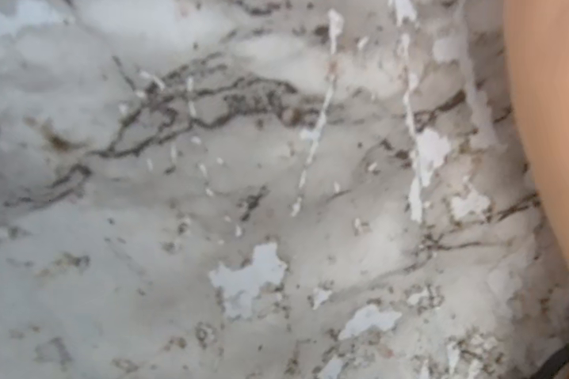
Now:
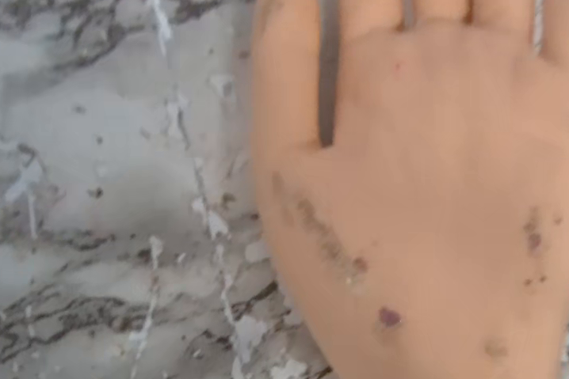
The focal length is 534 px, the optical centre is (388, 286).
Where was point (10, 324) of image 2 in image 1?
[169, 96]
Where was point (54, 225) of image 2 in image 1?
out of view
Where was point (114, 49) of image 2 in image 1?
out of view
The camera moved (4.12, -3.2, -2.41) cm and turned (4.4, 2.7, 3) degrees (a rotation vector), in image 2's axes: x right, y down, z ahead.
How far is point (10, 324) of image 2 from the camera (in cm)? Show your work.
Match in image 1: (169, 96)
Lens distortion: small, but non-square pixels can throw off triangulation
Depth by eye ≈ 12.6 cm
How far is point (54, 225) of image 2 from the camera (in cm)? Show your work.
Match in image 1: out of view, so can't triangulate
Depth by eye ≈ 12.9 cm
